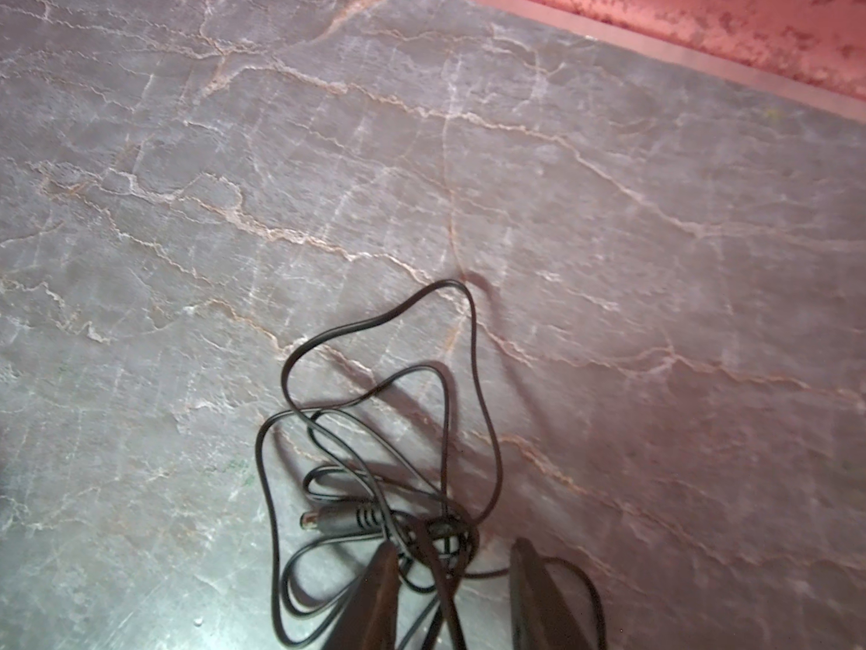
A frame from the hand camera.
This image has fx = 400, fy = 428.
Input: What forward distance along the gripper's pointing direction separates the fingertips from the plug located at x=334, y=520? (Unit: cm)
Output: 3.1 centimeters
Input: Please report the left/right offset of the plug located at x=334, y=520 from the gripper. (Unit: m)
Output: left: 0.036 meters
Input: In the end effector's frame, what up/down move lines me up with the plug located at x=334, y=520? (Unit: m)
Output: down: 0.022 meters
